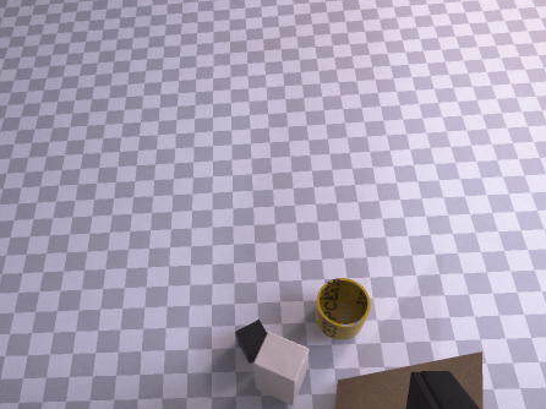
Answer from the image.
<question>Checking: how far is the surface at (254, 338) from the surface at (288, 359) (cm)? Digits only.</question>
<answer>6.6</answer>
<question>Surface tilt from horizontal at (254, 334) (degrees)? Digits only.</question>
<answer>0</answer>
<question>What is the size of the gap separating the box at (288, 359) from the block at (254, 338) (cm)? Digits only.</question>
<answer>0.5</answer>
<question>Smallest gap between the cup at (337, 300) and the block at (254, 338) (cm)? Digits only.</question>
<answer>4.7</answer>
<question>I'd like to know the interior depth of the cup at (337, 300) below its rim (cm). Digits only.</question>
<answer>3.0</answer>
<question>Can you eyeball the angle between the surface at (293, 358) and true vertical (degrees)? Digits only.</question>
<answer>90</answer>
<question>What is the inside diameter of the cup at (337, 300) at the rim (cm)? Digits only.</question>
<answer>4.1</answer>
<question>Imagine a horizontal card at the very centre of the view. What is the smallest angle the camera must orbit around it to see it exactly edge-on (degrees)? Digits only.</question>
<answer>57</answer>
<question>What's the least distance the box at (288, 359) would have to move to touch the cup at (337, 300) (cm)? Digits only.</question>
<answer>4.1</answer>
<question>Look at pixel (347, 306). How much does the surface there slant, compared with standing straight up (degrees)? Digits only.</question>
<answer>90</answer>
